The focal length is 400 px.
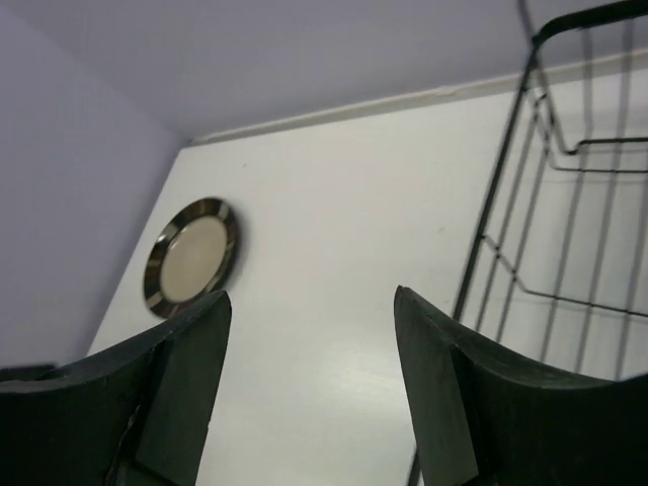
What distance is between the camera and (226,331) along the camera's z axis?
0.142 metres

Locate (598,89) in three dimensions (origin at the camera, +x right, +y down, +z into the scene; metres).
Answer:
(0.299, -0.171, 0.433)

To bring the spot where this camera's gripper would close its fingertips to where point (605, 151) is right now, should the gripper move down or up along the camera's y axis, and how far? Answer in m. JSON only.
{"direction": "up", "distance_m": 0.115}

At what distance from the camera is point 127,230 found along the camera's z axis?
84.7cm

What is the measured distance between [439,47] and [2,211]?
746 millimetres

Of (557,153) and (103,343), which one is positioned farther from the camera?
(103,343)

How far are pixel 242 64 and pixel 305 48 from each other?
127 mm

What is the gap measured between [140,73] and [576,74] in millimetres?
711

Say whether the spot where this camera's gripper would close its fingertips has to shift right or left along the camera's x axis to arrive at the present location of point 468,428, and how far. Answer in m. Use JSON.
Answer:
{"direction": "right", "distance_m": 0.032}

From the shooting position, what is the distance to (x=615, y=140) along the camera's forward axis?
396mm

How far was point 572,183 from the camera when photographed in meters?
0.404

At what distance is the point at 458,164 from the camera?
489mm

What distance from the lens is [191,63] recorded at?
0.676 metres

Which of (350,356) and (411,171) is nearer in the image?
(350,356)

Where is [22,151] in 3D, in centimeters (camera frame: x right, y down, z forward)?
(-53.5, -16.7, 69.7)

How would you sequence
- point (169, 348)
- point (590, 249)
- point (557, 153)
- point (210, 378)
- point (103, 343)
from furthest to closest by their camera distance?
point (103, 343) > point (557, 153) > point (590, 249) > point (210, 378) > point (169, 348)

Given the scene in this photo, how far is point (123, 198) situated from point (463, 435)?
0.898 m

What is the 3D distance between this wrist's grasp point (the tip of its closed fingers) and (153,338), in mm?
65

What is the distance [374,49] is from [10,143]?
0.632 meters

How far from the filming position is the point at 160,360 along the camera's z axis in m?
0.087

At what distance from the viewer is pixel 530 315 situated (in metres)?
0.373

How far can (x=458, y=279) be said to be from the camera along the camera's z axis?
1.398 ft

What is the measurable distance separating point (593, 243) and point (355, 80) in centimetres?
39.7

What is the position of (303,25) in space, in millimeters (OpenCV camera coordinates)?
(-31, -298, 537)

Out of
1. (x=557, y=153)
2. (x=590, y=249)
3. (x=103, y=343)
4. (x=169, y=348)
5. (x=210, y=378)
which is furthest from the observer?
(x=103, y=343)

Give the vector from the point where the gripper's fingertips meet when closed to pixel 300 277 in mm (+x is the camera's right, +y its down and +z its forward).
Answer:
(-30, 24, 397)

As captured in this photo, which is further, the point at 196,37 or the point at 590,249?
the point at 196,37
